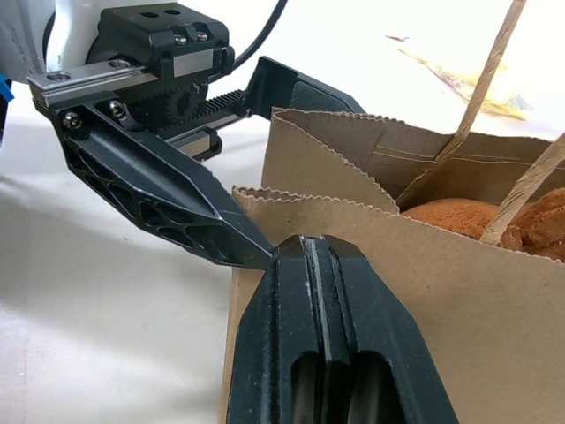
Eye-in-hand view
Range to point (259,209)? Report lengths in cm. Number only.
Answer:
9.9
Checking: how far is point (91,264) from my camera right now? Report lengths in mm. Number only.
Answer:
207
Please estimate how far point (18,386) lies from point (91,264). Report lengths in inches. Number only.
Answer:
2.7
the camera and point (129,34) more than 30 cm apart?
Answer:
Nope
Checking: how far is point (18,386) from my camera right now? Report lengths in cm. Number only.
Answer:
16.0
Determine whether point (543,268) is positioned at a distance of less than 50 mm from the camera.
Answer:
Nope
